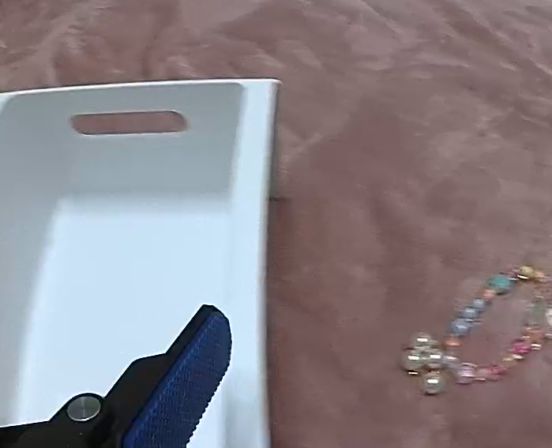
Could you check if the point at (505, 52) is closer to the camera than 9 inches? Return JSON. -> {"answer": false}
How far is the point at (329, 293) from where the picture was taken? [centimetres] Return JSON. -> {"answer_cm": 28.3}
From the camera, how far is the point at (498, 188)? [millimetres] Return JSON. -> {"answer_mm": 312}
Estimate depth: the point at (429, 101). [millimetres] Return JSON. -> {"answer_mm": 375}
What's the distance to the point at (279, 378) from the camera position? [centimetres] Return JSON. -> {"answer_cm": 25.8}
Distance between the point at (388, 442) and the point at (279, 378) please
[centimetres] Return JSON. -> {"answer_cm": 6.8}
